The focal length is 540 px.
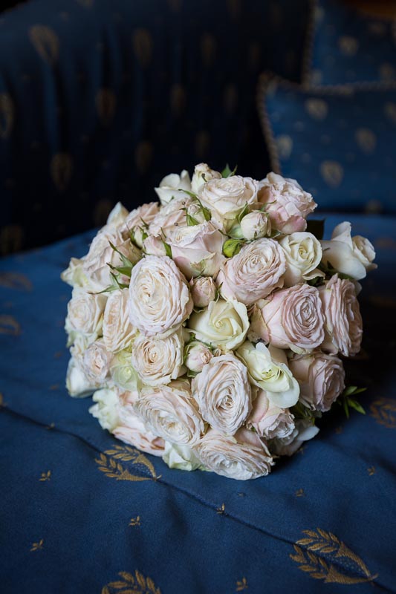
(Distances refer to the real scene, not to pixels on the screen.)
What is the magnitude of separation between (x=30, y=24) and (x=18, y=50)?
10 centimetres

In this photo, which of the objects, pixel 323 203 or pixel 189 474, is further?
pixel 323 203

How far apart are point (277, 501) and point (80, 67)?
4.10ft

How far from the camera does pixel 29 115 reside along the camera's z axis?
133 centimetres

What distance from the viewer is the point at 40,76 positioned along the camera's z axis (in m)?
1.35

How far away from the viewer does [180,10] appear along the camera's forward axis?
1682 millimetres

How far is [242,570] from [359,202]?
1325 mm

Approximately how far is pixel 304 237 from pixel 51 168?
102cm

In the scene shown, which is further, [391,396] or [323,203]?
[323,203]

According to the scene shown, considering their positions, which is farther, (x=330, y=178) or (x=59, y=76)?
(x=330, y=178)

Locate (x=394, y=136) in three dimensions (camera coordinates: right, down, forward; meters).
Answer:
(0.60, -0.49, 1.65)

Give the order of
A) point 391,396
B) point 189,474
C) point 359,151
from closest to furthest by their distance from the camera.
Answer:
1. point 189,474
2. point 391,396
3. point 359,151

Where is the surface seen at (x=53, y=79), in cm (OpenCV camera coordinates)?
(-37, -55, 137)

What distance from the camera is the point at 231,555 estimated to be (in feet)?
1.77

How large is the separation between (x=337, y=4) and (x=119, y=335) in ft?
5.92

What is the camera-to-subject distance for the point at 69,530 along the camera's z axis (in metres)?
0.56

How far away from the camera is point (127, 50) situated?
1537mm

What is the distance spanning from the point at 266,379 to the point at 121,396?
0.63 feet

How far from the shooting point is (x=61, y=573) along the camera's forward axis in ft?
1.69

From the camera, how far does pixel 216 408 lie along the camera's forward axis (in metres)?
0.55

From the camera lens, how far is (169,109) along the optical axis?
1698mm

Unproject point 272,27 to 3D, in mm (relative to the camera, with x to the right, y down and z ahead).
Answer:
(266, -967, 1936)

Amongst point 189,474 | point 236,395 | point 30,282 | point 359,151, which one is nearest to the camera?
point 236,395
